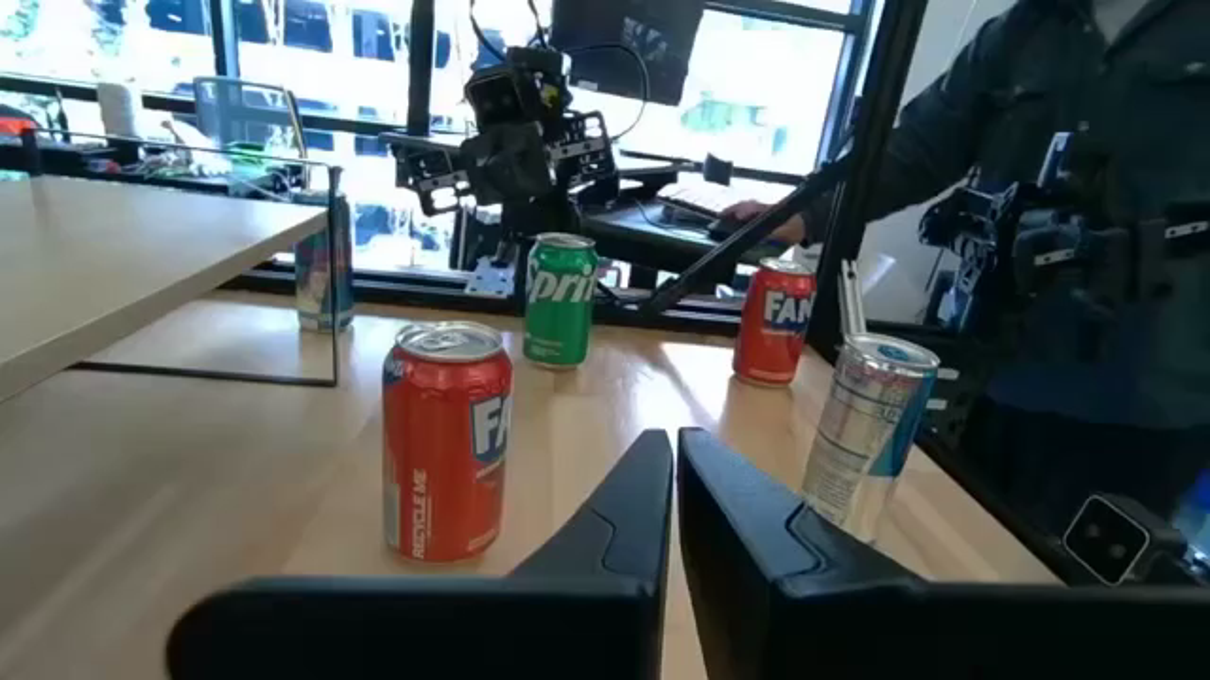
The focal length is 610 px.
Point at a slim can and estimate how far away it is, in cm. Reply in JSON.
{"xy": [883, 376], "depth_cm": 33.6}
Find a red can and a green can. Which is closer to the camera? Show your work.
Red can: pixel (447, 369), depth: about 28.8 cm
Green can: pixel (560, 284), depth: about 55.8 cm
Compare the depths: 28.8 < 55.8
Closer: red can
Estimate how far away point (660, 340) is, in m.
0.717
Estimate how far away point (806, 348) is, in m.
0.761
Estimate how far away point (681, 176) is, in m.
1.443
